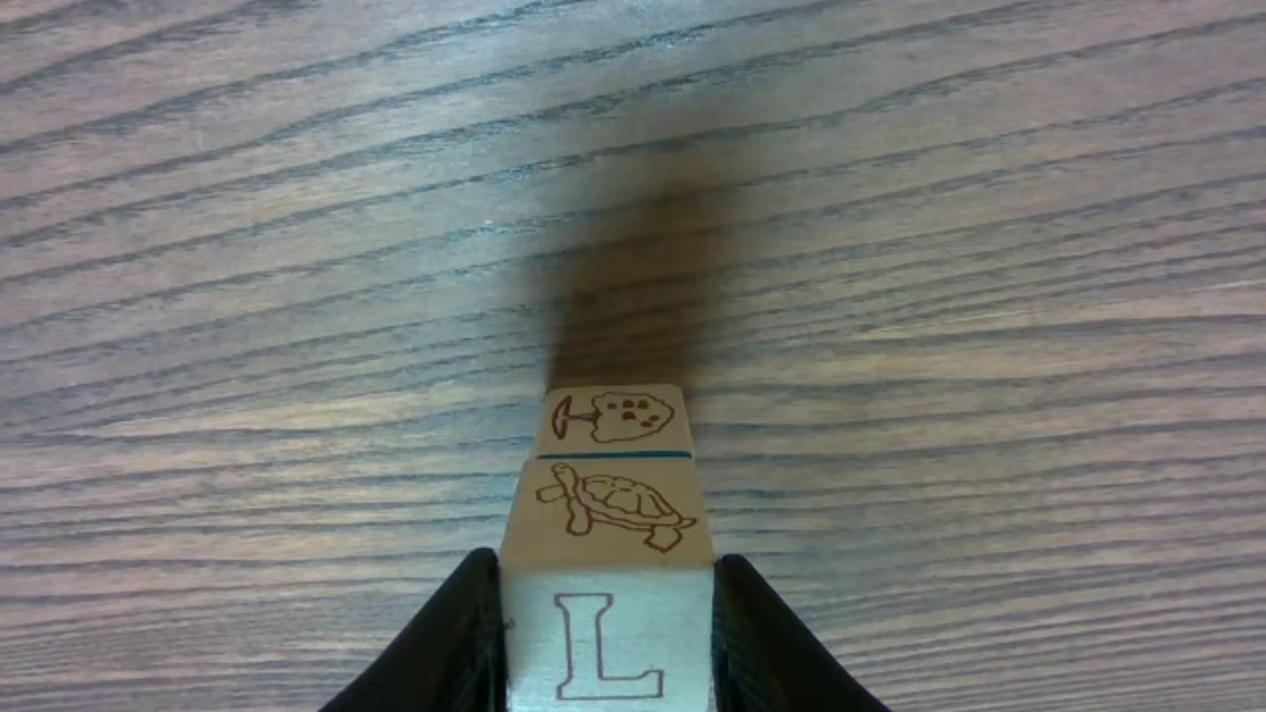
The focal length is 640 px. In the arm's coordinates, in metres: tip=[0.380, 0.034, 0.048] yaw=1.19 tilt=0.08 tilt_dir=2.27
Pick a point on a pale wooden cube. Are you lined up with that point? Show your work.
Pale wooden cube: at (618, 422)
Spot straight below the gripper: (625, 588)
Error right in the picture ≈ 0.000 m
Error up in the picture ≈ 0.008 m
Picture right, in the arm's axes = (cos(yaw), sin(yaw)) = (cos(1.19), sin(1.19)) = (0.372, 0.928)
Picture up, in the arm's axes = (-sin(yaw), cos(yaw)) = (-0.928, 0.372)
Move = error right * picture right + error up * picture up = 0.000 * (0.372, 0.928) + 0.008 * (-0.928, 0.372) = (-0.007, 0.003) m
Goal = tip + move = (0.380, 0.034) + (-0.007, 0.003) = (0.373, 0.037) m
Distance to move = sqrt((-0.007)^2 + 0.003^2) = 0.008 m
Lined up (within 0.02 m)? 0.008 < 0.02, so yes
